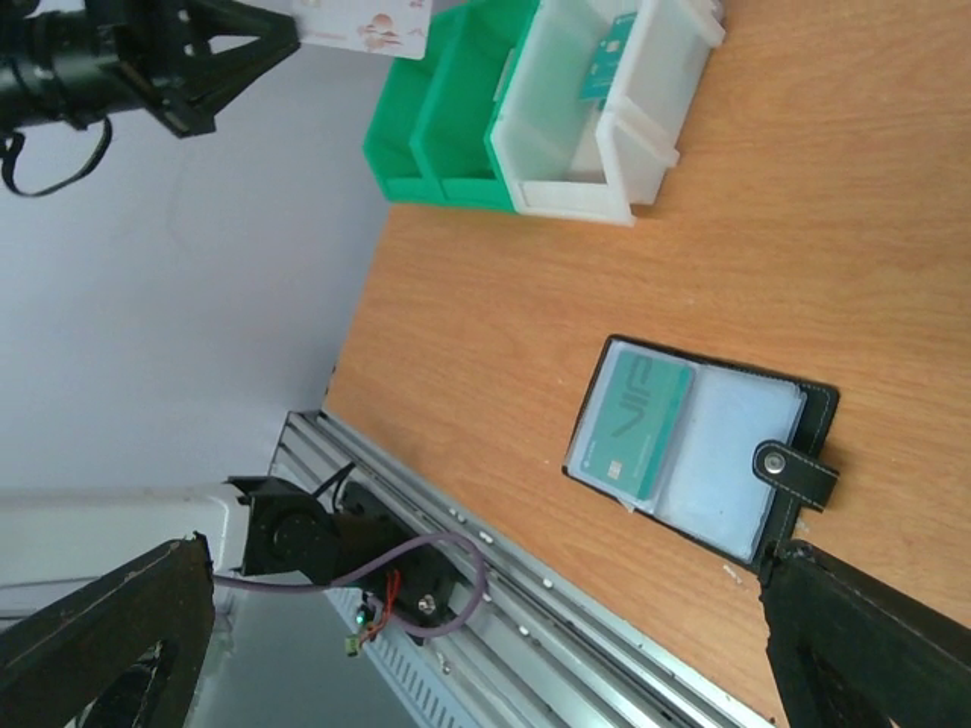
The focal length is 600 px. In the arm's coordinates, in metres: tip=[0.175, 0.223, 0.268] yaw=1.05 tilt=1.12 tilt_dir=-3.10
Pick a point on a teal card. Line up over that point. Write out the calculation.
Teal card: at (648, 387)
Going straight down, the gripper lands at: (930, 602)
Gap right in the image: about -0.116 m
Gap up in the image: about 0.128 m
Image right, in the arm's axes = (cos(yaw), sin(yaw)) = (cos(1.05), sin(1.05)) = (0.498, 0.867)
Image up, in the arm's axes = (-sin(yaw), cos(yaw)) = (-0.867, 0.498)
Move = gap right * image right + gap up * image up = -0.116 * (0.498, 0.867) + 0.128 * (-0.867, 0.498) = (-0.169, -0.037) m
Target = tip + move = (0.175, 0.223) + (-0.169, -0.037) = (0.006, 0.186) m
Length of the move = sqrt((-0.169)^2 + (-0.037)^2) = 0.173 m
Lined up already (within 0.02 m)? 0.173 >= 0.02, so no
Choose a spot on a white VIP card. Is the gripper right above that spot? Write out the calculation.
White VIP card: at (372, 26)
Going straight down, the gripper lands at: (930, 602)
Gap right in the image: about -0.161 m
Gap up in the image: about 0.332 m
Image right, in the arm's axes = (cos(yaw), sin(yaw)) = (cos(1.05), sin(1.05)) = (0.498, 0.867)
Image up, in the arm's axes = (-sin(yaw), cos(yaw)) = (-0.867, 0.498)
Move = gap right * image right + gap up * image up = -0.161 * (0.498, 0.867) + 0.332 * (-0.867, 0.498) = (-0.368, 0.026) m
Target = tip + move = (0.175, 0.223) + (-0.368, 0.026) = (-0.193, 0.249) m
Length of the move = sqrt((-0.368)^2 + 0.026^2) = 0.369 m
Lined up (within 0.02 m)? 0.369 >= 0.02, so no
